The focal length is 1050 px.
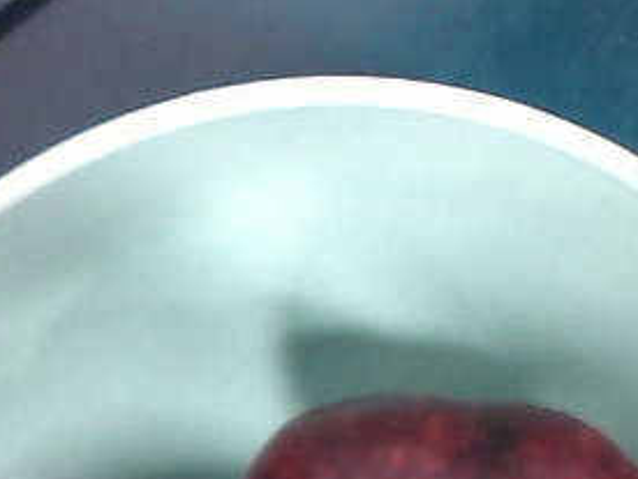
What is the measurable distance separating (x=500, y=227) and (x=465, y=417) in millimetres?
34

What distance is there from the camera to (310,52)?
0.602 ft

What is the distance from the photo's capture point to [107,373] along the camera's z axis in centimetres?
14.6

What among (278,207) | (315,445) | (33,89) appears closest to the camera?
(315,445)

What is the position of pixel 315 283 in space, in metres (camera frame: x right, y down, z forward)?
(0.000, 0.006, 0.151)

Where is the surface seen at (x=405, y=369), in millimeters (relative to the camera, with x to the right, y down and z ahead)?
(13, 20, 161)

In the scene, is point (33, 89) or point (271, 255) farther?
point (33, 89)

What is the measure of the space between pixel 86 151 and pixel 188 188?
0.050 feet

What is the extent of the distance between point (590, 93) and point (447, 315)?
0.185 feet

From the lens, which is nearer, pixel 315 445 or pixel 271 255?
pixel 315 445

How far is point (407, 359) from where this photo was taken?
160 mm

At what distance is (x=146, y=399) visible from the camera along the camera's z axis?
152 mm

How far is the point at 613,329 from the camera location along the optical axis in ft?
0.443

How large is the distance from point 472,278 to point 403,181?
0.020 meters

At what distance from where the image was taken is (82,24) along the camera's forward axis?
18.3 cm

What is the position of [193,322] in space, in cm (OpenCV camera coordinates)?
(-1.8, 1.2, 15.0)

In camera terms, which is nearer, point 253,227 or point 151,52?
point 253,227

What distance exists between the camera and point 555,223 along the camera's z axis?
12.9 cm

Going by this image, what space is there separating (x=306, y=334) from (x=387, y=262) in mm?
19

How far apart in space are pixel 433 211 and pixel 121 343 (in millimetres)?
46

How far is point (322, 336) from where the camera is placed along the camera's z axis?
0.158m

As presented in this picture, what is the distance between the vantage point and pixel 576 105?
0.598 ft

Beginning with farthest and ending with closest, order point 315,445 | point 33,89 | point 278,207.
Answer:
point 33,89 > point 278,207 > point 315,445
